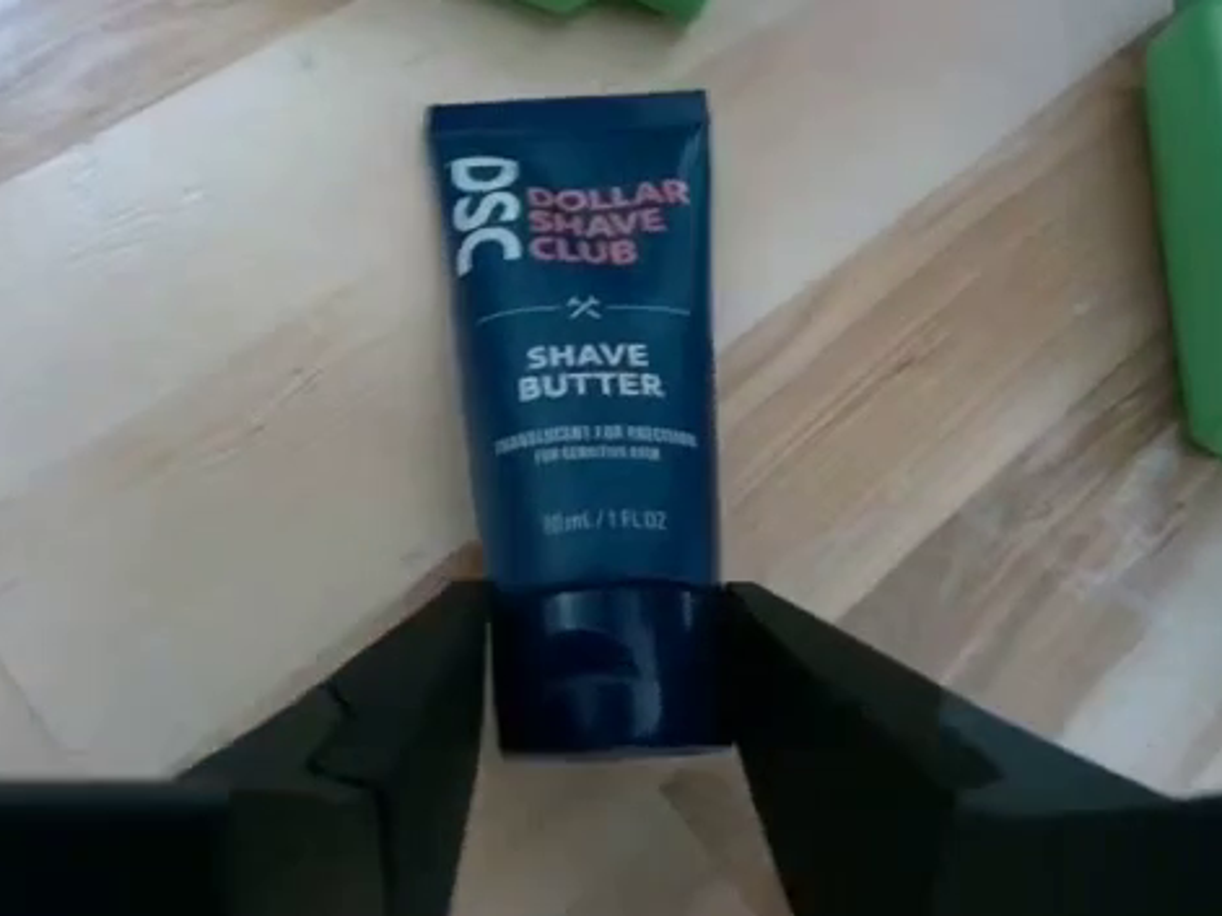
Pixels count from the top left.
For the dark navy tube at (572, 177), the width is 3.3 cm.
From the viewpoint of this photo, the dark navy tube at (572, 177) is 12.2 cm away.
